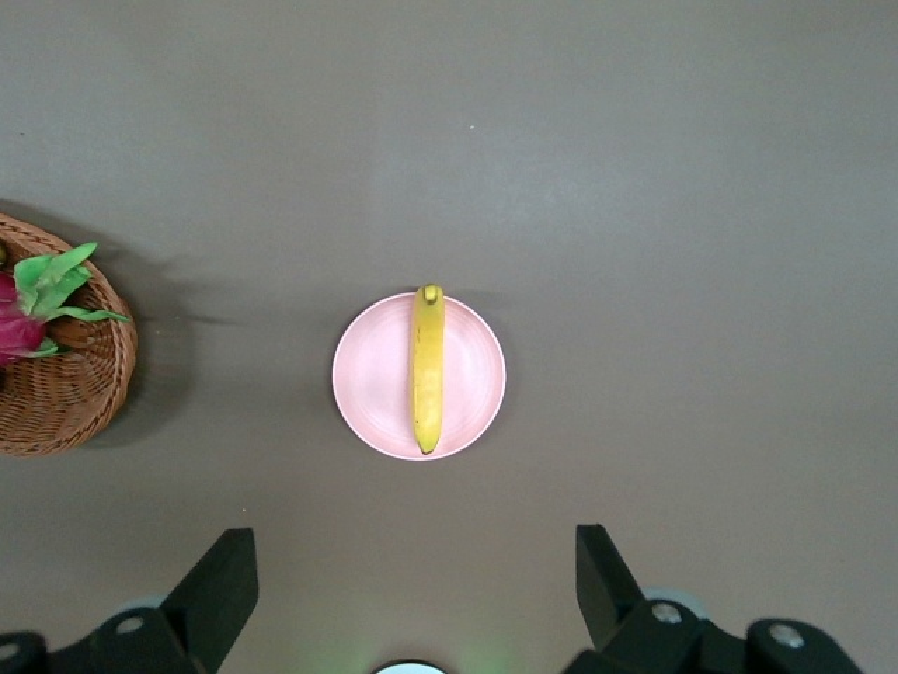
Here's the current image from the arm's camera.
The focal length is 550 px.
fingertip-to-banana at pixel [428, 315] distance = 16.4 in
